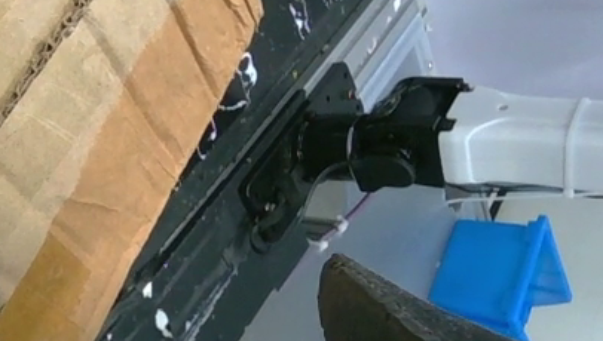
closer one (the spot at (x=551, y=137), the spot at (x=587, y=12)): The spot at (x=551, y=137).
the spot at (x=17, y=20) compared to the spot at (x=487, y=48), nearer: The spot at (x=17, y=20).
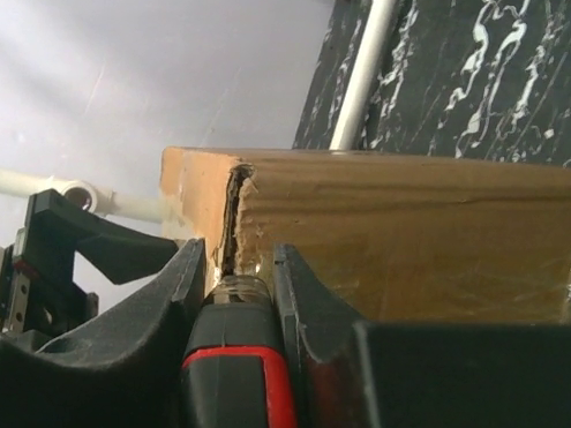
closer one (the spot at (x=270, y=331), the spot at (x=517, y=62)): The spot at (x=270, y=331).
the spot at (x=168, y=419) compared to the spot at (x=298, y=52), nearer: The spot at (x=168, y=419).
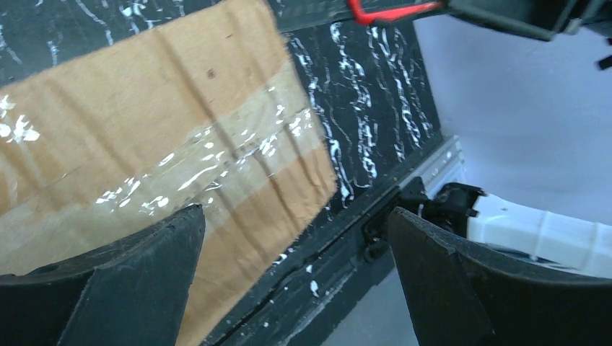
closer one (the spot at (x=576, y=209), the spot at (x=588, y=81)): The spot at (x=588, y=81).
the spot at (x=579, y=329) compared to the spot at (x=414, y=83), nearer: The spot at (x=579, y=329).
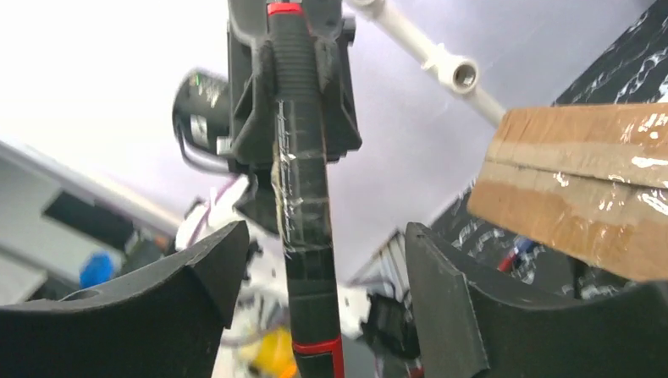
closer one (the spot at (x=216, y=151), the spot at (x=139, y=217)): The spot at (x=216, y=151).
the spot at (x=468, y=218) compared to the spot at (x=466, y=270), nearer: The spot at (x=466, y=270).
